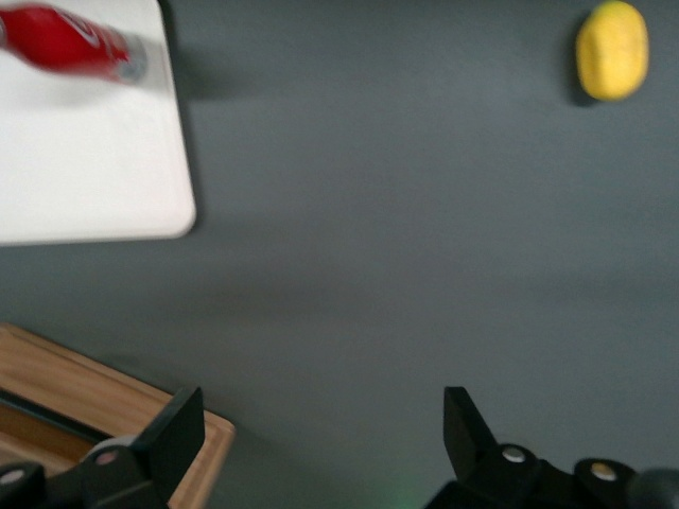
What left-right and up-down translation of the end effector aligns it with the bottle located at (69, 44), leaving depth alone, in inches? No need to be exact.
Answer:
8 to the left, then 8 up
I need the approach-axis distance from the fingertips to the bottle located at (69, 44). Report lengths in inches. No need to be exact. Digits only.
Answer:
7
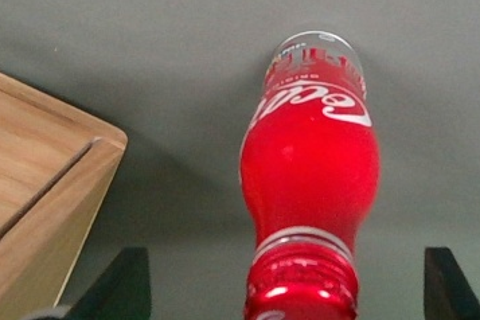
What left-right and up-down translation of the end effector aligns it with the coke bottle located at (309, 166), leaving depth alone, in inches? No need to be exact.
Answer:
0 to the right, then 1 up
